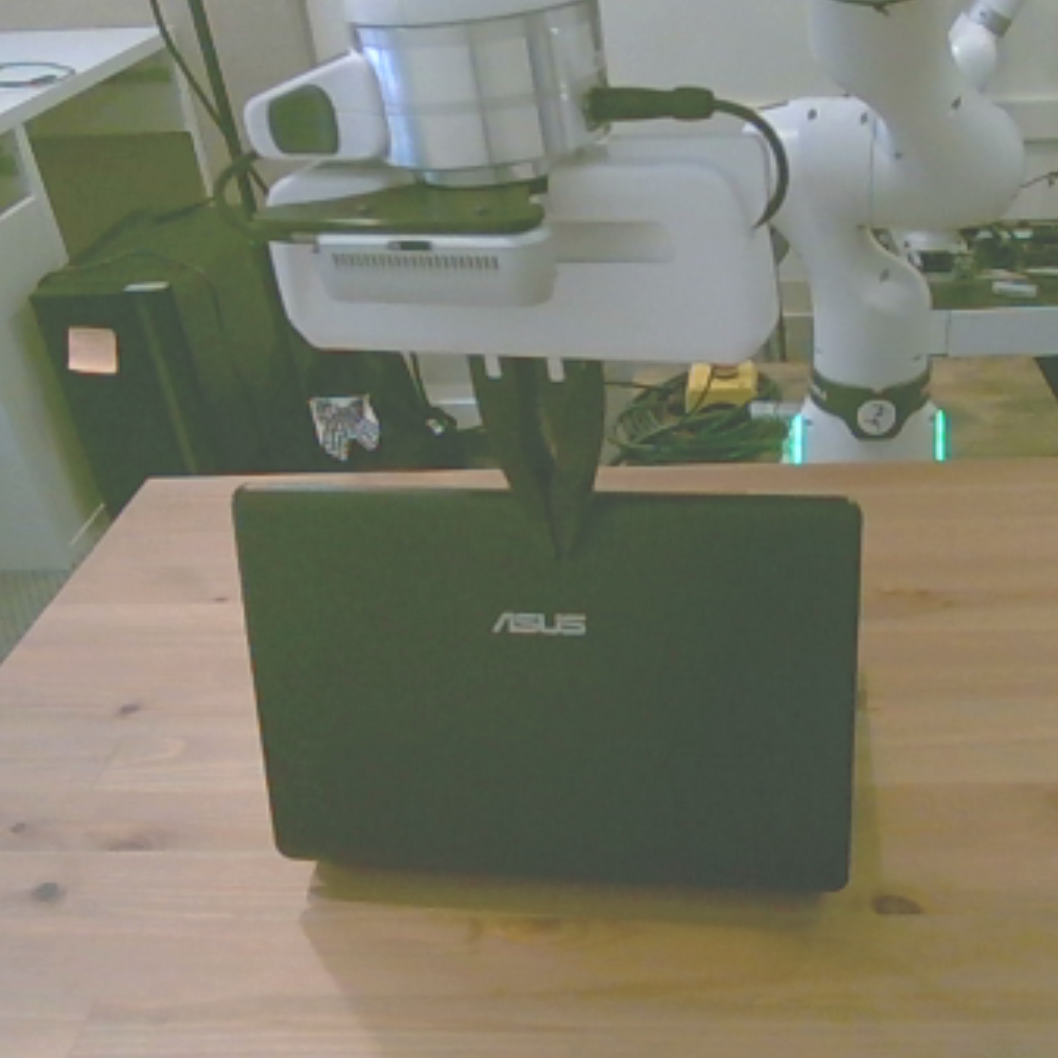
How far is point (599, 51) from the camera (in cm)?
42.1
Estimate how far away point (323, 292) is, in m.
0.487
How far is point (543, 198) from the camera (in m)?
0.434
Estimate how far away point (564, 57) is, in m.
0.406
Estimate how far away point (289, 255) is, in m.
0.478
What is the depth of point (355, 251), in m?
0.475
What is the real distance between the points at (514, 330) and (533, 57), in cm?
10.5
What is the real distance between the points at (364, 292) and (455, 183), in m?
0.074
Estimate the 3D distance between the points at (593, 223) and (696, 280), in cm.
4.3
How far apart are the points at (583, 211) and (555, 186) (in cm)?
1.3
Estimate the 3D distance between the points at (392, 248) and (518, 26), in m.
0.111
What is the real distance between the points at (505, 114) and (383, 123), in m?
0.045
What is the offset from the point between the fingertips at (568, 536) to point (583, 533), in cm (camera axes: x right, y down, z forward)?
0.8, -0.1, -0.8
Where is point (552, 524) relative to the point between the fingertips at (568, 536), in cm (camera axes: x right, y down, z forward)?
-0.6, -0.5, -1.2
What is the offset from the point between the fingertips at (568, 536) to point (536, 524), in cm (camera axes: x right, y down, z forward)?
-1.2, -0.5, -1.3
